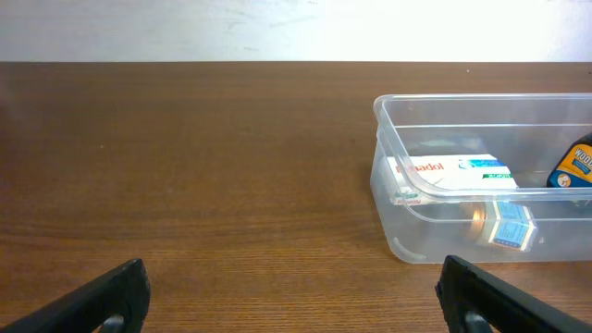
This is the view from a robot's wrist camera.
Is the fingertip distance to the container near (523, 129) shorter than 51 cm?
=> Yes.
How far is the small bottle near (570, 175) displaced sideways from the gripper fingers (cm)? Round it. Reply in plain English.
=> The left/right displacement of the small bottle near (570, 175) relative to the tool tip is 27 cm right.
Tell me the along-axis distance from the gripper's tips to the small bottle near (570, 175). Use cm. Round it. Reply in plain English.
=> The approach-axis offset between the TCP and the small bottle near (570, 175) is 19 cm.
